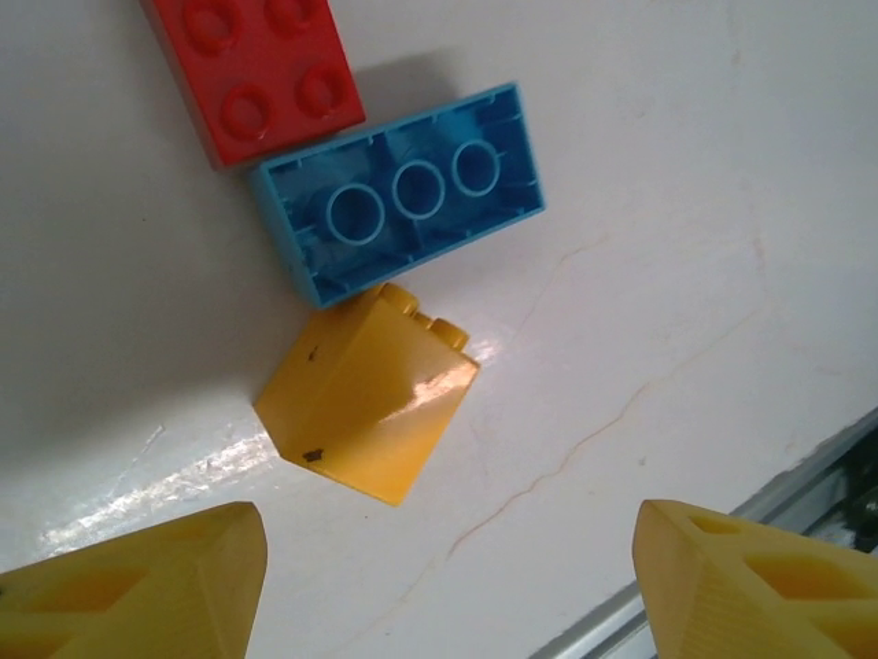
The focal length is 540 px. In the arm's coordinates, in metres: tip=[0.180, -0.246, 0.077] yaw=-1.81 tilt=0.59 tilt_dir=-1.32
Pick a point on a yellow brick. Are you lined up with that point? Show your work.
Yellow brick: at (368, 408)
Where the gripper would land: (380, 467)
Error right in the image ≈ -0.002 m
Error up in the image ≈ 0.014 m
Image right, in the arm's axes = (cos(yaw), sin(yaw)) = (cos(-1.81), sin(-1.81)) = (-0.237, -0.972)
Image up, in the arm's axes = (-sin(yaw), cos(yaw)) = (0.972, -0.237)
Move = error right × image right + error up × image up = -0.002 × (-0.237, -0.972) + 0.014 × (0.972, -0.237) = (0.014, -0.001) m
New position = tip + move = (0.180, -0.246) + (0.014, -0.001) = (0.194, -0.247) m
Length of the move = √(0.014² + (-0.001)²) = 0.014 m
Lined up (within 0.02 m)? 0.014 < 0.02, so yes
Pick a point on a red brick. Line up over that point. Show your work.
Red brick: at (255, 69)
Where the gripper would land: (380, 467)
Error right in the image ≈ -0.019 m
Error up in the image ≈ 0.082 m
Image right, in the arm's axes = (cos(yaw), sin(yaw)) = (cos(-1.81), sin(-1.81)) = (-0.237, -0.972)
Image up, in the arm's axes = (-sin(yaw), cos(yaw)) = (0.972, -0.237)
Move = error right × image right + error up × image up = -0.019 × (-0.237, -0.972) + 0.082 × (0.972, -0.237) = (0.084, -0.001) m
New position = tip + move = (0.180, -0.246) + (0.084, -0.001) = (0.264, -0.247) m
Length of the move = √(0.084² + (-0.001)²) = 0.084 m
Lined up already (within 0.02 m)? 0.084 ≥ 0.02, so no
